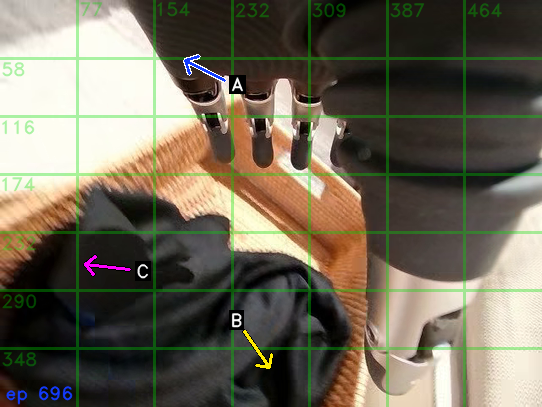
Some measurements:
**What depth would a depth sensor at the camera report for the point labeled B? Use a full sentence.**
From where the picture was taken, the point labeled B is about 7.8 inches away.

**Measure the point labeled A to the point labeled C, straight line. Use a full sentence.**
The distance separating the point labeled A and the point labeled C is roughly 5.0 inches.

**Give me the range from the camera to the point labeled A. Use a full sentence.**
Relative to the camera, the point labeled A sits at a depth of 3.0 inches.

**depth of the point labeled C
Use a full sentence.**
From the viewpoint of this photo, the point labeled C is 5.8 inches away.

